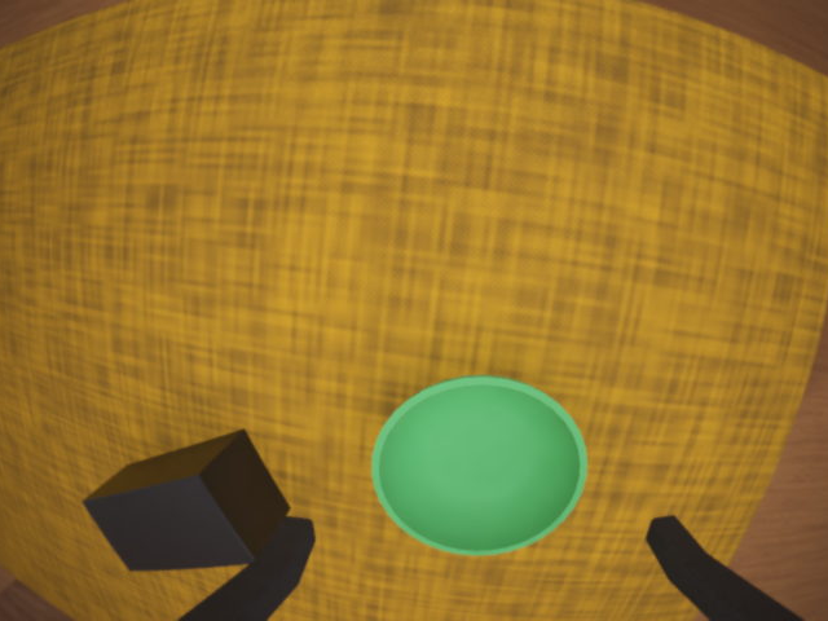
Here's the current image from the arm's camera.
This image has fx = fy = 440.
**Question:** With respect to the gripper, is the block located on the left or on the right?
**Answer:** left

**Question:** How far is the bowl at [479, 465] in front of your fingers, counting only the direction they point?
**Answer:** 6 cm

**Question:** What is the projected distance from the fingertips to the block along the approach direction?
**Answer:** 3 cm

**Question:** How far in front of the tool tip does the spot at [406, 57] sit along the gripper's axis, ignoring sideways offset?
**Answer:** 7 cm

